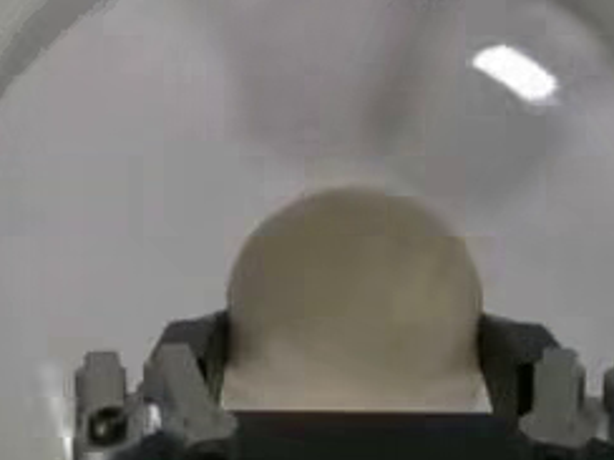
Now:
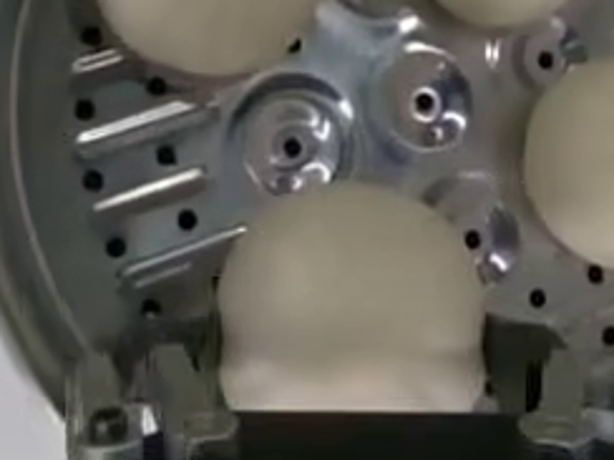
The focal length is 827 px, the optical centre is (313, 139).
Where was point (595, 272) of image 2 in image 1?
out of view
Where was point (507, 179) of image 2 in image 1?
out of view
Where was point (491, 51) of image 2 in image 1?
out of view
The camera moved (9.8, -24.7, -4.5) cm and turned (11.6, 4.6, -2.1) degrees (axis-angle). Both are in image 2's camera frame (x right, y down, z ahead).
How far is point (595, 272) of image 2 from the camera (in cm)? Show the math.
In image 1: out of view, so can't triangulate
Depth by eye ≈ 30.3 cm
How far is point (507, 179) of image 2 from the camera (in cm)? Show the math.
In image 1: out of view, so can't triangulate
Depth by eye ≈ 29.7 cm
